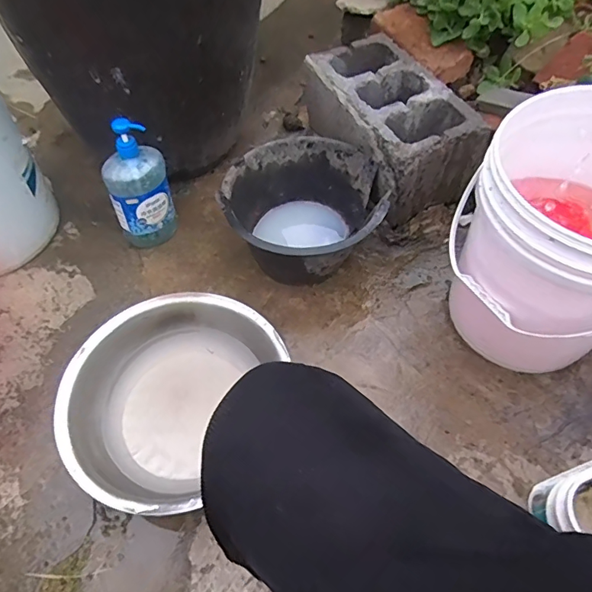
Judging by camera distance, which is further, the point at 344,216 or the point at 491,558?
the point at 344,216

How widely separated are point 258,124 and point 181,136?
0.330 meters

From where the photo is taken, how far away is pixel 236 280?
3.129 ft

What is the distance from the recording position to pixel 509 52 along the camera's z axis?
3.326ft

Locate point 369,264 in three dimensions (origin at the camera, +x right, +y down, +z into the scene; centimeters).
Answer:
(14.8, -6.3, 95.6)

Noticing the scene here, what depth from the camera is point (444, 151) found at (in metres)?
0.854

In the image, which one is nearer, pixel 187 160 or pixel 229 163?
pixel 187 160

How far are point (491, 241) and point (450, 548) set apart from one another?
46.8 centimetres

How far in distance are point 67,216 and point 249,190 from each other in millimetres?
426

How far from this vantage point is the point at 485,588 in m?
0.271

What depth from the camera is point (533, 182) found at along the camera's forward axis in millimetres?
764

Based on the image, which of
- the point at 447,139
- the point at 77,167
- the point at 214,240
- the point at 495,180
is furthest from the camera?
the point at 77,167

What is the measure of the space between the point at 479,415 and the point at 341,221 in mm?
476

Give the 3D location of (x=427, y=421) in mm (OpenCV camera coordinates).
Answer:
(219, 208, 784)

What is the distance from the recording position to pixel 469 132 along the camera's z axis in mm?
840

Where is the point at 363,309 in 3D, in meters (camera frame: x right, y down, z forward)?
(0.130, 0.026, 0.908)

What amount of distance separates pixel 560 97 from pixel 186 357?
69.5 cm

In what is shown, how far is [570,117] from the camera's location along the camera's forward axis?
66.0 centimetres

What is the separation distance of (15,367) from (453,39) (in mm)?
1057

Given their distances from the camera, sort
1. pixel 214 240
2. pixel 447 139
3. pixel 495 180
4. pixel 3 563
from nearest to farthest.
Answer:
pixel 495 180, pixel 3 563, pixel 447 139, pixel 214 240

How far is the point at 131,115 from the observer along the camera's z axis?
858mm

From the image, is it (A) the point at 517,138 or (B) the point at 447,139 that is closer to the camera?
(A) the point at 517,138

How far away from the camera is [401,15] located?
104.1cm
